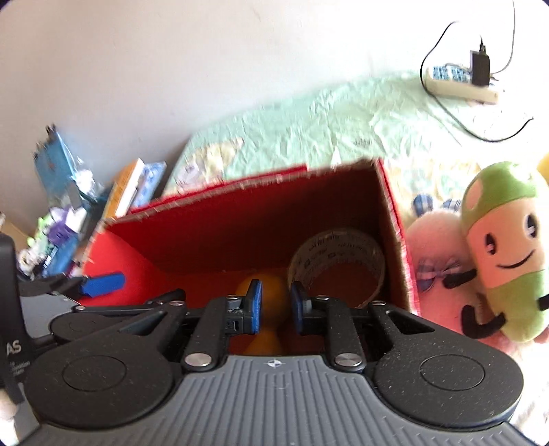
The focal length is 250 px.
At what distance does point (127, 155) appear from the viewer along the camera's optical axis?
661mm

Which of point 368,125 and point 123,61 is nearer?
point 368,125

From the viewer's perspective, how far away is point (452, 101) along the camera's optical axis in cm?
35.4

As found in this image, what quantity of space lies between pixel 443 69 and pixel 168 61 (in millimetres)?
596

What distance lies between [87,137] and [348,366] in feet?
2.808

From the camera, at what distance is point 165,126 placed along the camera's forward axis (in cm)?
59.5

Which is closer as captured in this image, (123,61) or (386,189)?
(386,189)

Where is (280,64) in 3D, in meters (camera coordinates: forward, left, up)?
(0.479, -0.009, 0.339)

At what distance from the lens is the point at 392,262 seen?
6.08 inches

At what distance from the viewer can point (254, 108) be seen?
56.5 centimetres

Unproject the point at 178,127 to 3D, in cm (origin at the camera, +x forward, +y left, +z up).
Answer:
(60.0, 25.3, 24.6)

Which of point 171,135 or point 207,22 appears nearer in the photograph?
point 207,22

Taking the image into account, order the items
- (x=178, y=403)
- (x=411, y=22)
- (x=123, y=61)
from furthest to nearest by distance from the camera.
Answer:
(x=123, y=61) → (x=411, y=22) → (x=178, y=403)

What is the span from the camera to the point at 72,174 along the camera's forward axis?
59.9cm

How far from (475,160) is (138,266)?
472mm

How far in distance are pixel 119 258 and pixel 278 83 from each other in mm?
474

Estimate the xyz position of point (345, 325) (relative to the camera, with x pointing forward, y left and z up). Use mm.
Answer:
(73, -22, -32)

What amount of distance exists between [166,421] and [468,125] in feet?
1.567

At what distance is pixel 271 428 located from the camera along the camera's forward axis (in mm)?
36

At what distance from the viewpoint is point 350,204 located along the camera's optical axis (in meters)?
0.194

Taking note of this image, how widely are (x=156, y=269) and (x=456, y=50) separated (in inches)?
29.41

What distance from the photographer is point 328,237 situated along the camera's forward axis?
22.0cm

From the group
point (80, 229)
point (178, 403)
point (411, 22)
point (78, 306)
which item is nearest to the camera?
point (178, 403)
